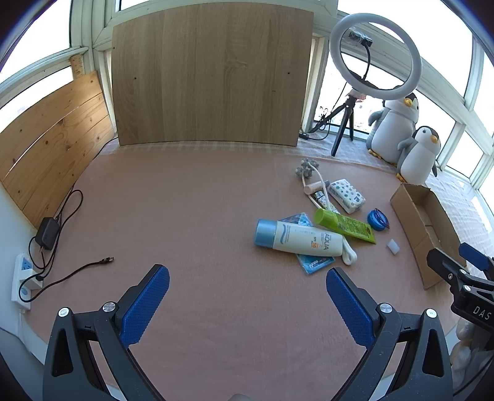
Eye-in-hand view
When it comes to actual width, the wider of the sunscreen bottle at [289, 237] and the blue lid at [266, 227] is the sunscreen bottle.
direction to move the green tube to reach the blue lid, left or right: left
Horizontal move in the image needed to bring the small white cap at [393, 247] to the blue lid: left.
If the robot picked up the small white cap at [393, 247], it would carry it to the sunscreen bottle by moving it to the left in the frame.
